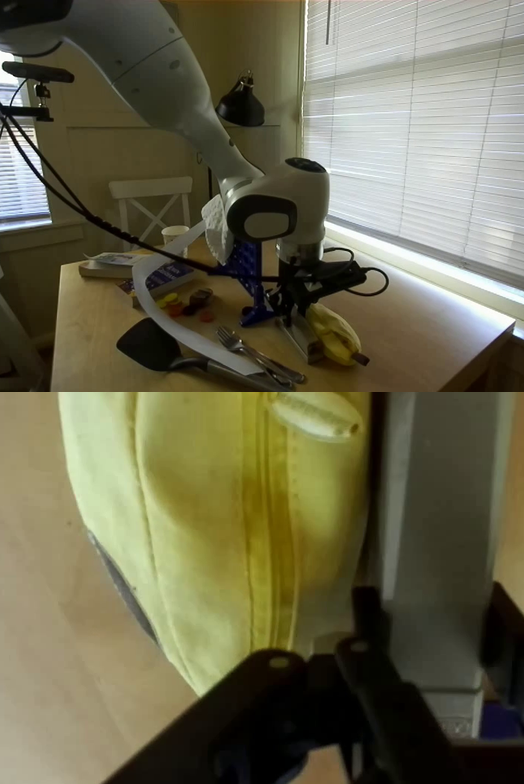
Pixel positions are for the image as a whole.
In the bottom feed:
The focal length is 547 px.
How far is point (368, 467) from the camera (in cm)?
15.0
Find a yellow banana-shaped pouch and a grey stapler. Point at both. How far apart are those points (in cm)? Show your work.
Yellow banana-shaped pouch: pixel (199, 473), depth ≈ 13.4 cm
Grey stapler: pixel (447, 504), depth ≈ 13.8 cm
Offset in the image plane ≈ 6.2 cm
Depth offset = 13.8 − 13.4 = 0.4 cm
Total distance = √(offset in the image plane² + depth offset²) = √(6.2² + 0.4²) = 6.2 cm
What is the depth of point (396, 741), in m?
0.087
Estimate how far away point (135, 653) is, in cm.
23.6
